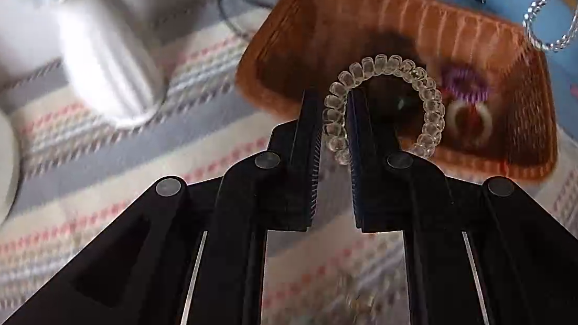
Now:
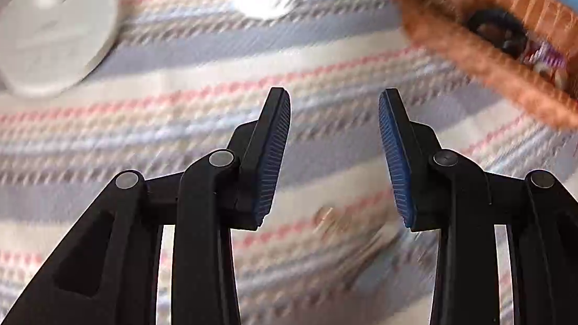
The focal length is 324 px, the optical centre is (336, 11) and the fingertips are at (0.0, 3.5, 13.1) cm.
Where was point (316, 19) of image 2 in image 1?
[183, 115]
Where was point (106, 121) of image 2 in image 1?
[32, 253]
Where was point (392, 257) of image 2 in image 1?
out of view
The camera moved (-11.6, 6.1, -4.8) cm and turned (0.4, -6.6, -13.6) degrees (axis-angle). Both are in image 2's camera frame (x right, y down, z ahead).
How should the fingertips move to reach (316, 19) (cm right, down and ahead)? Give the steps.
Match in image 1: (183, 115)
Lens distortion: too large to triangulate
Depth by eye: about 34.1 cm
Right of the camera = (x - centre x) * depth / focal length = (316 - 336) * 34.1 / 324 = -2.1 cm
Down from the camera = (y - centre y) * depth / focal length = (19 - 11) * 34.1 / 324 = 0.8 cm
Offset = (right, down, depth) - fingertips = (-2.1, 0.8, 34.1) - (0.0, 3.5, 13.1) = (-2.1, -2.7, 21.0) cm
Is that point where the fingertips would close? no
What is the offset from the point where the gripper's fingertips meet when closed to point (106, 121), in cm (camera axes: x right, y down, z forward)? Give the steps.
Match in image 1: (32, 253)
Lens distortion: too large to triangulate
Depth by eye: about 20.1 cm
Right of the camera: about -18.5 cm
Down from the camera: about 8.8 cm
Offset = (right, down, depth) - fingertips = (-18.5, 8.8, 20.1) - (0.0, 3.5, 13.1) = (-18.5, 5.3, 7.0) cm
Is that point where the fingertips would close? no
